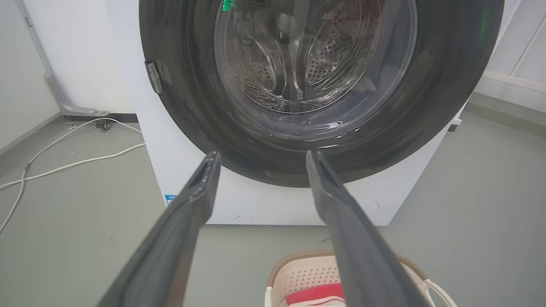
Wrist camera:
Query: Quick one: depth of the basket @ <305, 272>?
Result: Around 46.3 cm
Query: What's the camera depth reading for point <499, 136>?
Result: Around 111.5 cm
Query: Guess how far point <508, 218> is from the lens.
Result: Around 70.0 cm
Query: Point <329, 130> to the basket @ <305, 272>, how far?
Result: Around 30.3 cm
Query: ok so point <296, 148> and point <426, 223>, which one is further away from the camera in this shot
Result: Point <426, 223>
Query: Are the camera and point <491, 132> separated by more than 200 cm?
Result: No
Query: Tell me the distance from the viewpoint to point <329, 130>.
Result: Around 43.2 cm
